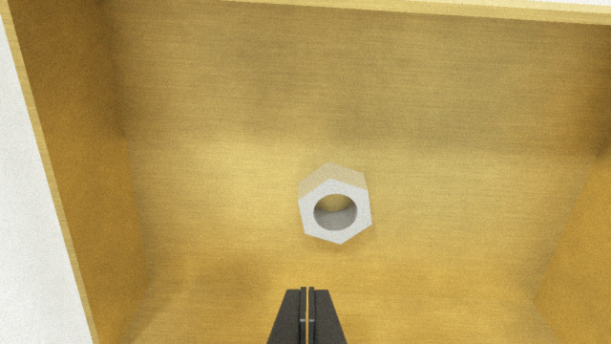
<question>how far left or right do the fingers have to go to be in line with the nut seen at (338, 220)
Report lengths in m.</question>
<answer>0.018m right</answer>
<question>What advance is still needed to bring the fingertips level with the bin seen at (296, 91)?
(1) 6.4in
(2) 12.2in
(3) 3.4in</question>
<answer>3</answer>
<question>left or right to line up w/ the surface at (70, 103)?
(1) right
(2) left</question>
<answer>2</answer>
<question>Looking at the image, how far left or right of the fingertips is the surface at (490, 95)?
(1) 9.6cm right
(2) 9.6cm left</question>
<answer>1</answer>
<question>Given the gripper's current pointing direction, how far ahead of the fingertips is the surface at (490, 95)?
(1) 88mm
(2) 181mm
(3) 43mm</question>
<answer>1</answer>
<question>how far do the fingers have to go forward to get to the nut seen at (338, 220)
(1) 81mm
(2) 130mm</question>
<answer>1</answer>
